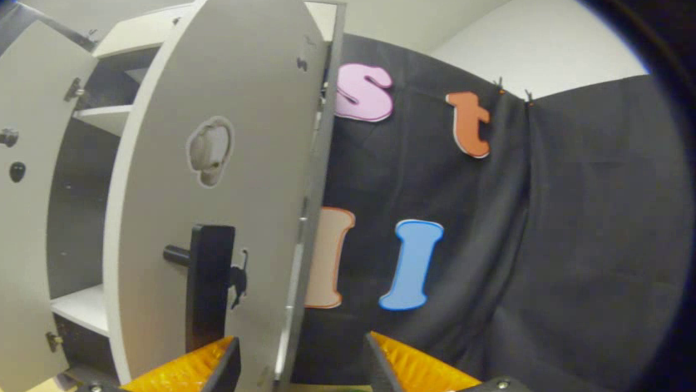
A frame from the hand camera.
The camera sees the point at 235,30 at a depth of 0.14 metres.
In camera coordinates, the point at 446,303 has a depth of 0.73 metres.
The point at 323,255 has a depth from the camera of 0.67 metres.
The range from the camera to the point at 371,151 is 0.71 metres.
